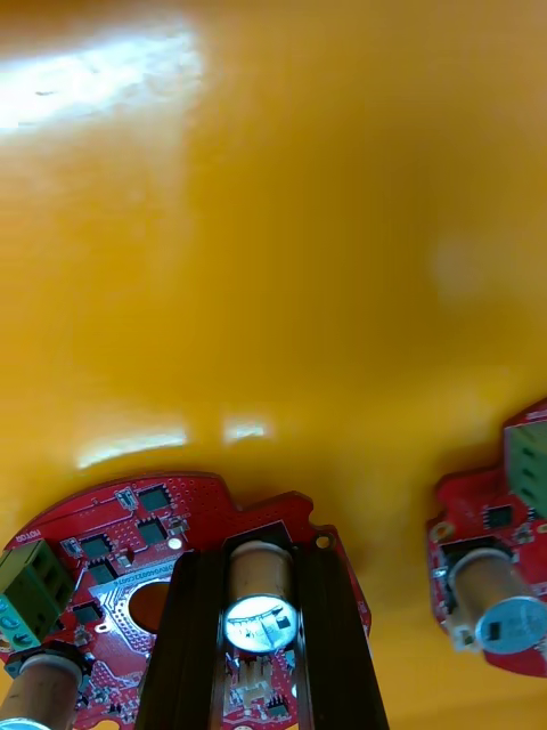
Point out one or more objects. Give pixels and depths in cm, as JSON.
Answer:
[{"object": "round red circuit board", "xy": [125, 536], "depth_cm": 10.0}]

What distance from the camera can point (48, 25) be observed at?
0.062 m

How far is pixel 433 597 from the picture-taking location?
0.114 metres

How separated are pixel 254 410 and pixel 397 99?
6.1 centimetres

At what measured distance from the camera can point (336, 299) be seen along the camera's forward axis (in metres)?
0.084

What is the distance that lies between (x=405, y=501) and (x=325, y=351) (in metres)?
0.047

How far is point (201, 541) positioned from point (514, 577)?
7.0 centimetres

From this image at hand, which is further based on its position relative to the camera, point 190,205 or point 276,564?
point 276,564

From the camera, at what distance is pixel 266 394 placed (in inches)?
3.63

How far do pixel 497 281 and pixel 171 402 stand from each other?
0.222ft

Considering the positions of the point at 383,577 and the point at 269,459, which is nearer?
the point at 269,459

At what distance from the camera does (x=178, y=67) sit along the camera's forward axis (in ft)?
0.215

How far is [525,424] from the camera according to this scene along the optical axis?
9.7 centimetres

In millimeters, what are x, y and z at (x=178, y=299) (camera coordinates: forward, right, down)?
(82, -15, -10)

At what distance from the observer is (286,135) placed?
70mm

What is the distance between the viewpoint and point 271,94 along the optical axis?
68 mm

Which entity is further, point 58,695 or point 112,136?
point 58,695

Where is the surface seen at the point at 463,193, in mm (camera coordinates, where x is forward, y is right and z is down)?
(76, 34, -27)
